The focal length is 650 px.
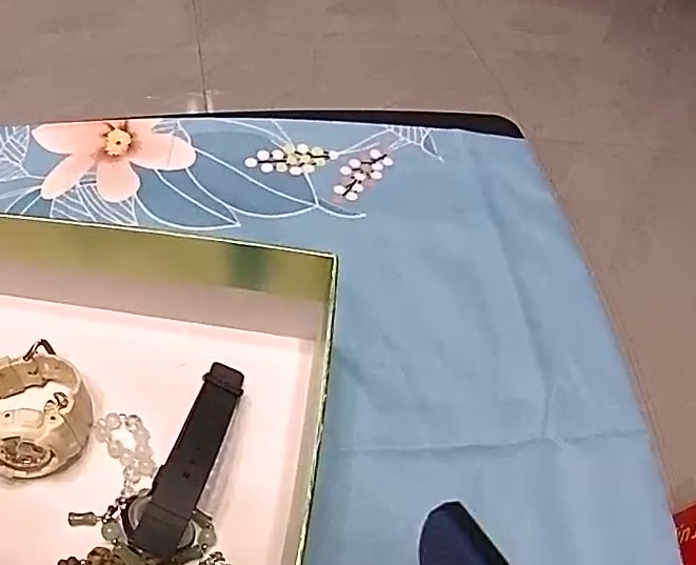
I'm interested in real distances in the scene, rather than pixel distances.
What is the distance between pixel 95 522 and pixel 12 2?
1.47 meters

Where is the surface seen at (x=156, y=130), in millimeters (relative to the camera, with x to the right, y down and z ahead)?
(-128, -106, 426)

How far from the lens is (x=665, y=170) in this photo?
1.31 m

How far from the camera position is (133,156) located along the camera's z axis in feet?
1.36

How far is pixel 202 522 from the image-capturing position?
0.908 feet

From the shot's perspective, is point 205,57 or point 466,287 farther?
point 205,57

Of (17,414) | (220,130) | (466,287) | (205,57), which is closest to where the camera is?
(17,414)

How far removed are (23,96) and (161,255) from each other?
1031 millimetres

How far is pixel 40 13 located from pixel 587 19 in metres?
1.44

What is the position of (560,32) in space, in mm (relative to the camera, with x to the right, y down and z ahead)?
(600, -649, 1576)

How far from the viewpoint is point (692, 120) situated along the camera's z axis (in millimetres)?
1464

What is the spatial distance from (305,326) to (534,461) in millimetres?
144

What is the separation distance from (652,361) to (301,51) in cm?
90.2

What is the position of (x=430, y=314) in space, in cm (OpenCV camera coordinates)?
(4.8, 1.8, 37.7)

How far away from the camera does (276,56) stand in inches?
50.53

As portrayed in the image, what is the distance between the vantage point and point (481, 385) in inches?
13.95

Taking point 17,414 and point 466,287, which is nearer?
point 17,414

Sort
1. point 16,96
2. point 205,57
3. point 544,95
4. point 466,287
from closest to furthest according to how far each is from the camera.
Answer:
point 466,287 → point 16,96 → point 205,57 → point 544,95

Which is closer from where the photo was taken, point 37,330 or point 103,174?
point 37,330

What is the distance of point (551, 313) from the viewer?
39.4 cm

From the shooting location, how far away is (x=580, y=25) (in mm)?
1624

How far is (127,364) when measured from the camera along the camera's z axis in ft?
1.05

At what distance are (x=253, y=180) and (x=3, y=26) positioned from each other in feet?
3.93
